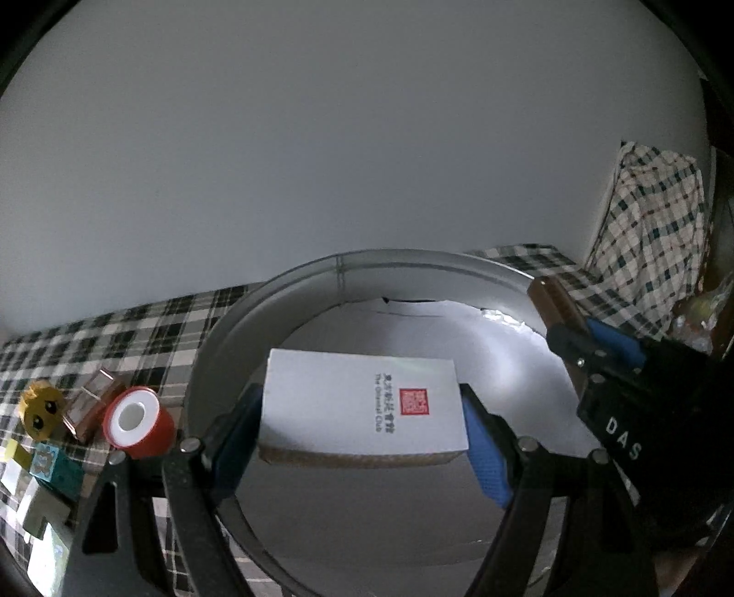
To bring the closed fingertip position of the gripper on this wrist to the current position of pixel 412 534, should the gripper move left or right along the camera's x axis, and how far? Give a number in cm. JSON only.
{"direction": "right", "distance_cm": 2.9}

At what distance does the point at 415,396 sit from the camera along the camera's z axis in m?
0.101

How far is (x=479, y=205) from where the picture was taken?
1.201 ft

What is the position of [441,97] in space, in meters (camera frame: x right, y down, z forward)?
(0.102, -0.264, 0.260)

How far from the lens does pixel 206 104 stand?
20.2 centimetres

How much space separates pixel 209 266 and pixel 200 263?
1.3cm

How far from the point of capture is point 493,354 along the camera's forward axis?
219 millimetres

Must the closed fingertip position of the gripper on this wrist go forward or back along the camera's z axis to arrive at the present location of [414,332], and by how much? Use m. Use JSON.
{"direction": "forward", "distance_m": 0.117}

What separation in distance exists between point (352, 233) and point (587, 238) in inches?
22.40

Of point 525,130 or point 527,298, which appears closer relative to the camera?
point 527,298

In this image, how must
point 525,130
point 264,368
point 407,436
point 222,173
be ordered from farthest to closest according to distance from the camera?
point 525,130, point 222,173, point 264,368, point 407,436

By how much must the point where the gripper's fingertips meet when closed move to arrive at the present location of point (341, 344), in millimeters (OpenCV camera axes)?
(-14, -9, 101)

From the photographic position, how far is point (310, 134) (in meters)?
0.258

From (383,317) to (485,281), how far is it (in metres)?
0.102

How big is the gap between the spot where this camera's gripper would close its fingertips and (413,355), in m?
0.104

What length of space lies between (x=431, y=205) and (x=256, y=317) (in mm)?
271

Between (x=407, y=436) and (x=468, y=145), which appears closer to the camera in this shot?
(x=407, y=436)

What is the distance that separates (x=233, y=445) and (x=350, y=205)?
11.79 inches

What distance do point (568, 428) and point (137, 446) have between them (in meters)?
0.294

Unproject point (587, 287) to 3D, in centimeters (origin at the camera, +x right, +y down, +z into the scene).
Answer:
(36.3, -4.1, 33.6)

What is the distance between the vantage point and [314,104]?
23.8cm

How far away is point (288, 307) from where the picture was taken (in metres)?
0.226

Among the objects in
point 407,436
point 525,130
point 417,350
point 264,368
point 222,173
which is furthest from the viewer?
point 525,130

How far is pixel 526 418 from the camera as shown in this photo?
0.538 ft

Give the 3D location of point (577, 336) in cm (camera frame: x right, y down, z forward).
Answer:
(12.1, 1.3, 12.1)

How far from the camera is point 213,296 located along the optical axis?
31.3cm

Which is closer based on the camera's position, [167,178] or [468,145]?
[167,178]
